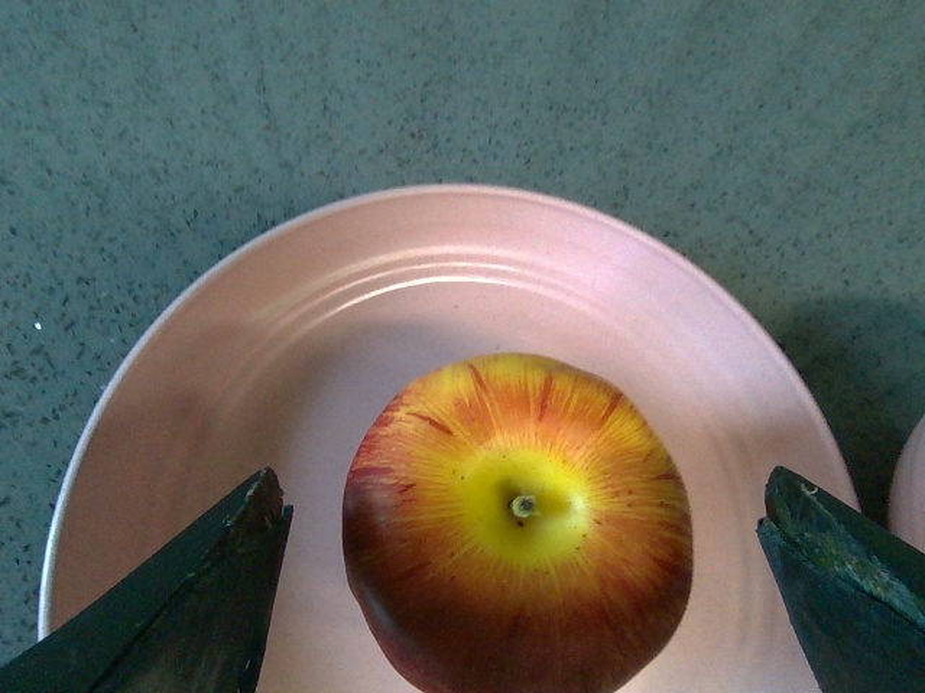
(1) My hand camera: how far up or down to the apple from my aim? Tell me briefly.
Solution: 0.007 m down relative to the gripper axis.
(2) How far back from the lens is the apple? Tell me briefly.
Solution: 0.095 m or so.
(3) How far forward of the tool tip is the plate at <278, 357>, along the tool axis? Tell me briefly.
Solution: About 0.066 m.
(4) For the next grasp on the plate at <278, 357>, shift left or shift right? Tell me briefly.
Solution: Left, no doubt.
